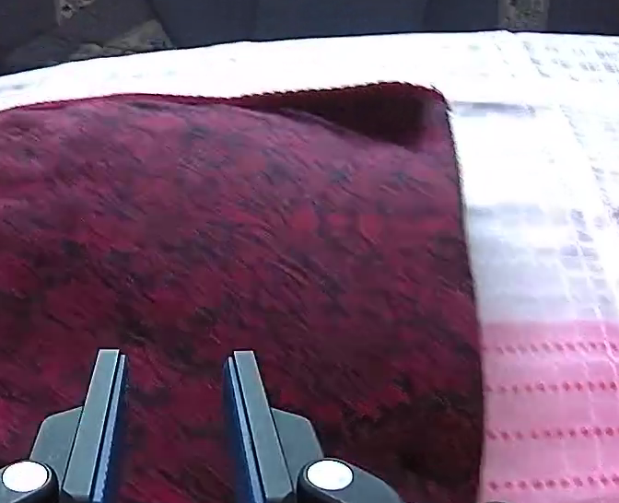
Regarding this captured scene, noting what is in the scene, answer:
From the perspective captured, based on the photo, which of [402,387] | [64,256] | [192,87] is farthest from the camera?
[192,87]

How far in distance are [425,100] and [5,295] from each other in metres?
0.209

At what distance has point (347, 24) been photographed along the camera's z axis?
3.426ft

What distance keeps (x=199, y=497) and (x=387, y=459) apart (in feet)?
0.186

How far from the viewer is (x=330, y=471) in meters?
0.078

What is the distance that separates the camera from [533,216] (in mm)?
276

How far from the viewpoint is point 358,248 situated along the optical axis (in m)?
0.205

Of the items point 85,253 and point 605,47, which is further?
point 605,47

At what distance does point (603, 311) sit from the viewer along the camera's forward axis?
0.227 metres

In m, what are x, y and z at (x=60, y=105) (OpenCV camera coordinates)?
(-0.132, -0.079, 0.276)

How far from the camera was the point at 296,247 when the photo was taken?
205mm

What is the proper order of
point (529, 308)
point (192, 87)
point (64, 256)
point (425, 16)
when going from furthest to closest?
point (425, 16), point (192, 87), point (529, 308), point (64, 256)

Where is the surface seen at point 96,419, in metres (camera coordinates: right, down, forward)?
(-0.033, 0.028, 0.084)

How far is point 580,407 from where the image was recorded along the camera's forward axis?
0.634 feet

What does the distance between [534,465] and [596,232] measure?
0.136 m

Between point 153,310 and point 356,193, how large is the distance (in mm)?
91

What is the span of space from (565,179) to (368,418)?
204 mm

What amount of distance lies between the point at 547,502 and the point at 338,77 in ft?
1.052

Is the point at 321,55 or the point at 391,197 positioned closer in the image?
the point at 391,197

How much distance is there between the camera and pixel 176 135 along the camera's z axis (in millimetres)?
247

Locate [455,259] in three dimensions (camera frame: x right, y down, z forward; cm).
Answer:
(5.3, 0.3, 20.1)

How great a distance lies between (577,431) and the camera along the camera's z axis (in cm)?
18.6

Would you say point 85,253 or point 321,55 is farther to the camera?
point 321,55
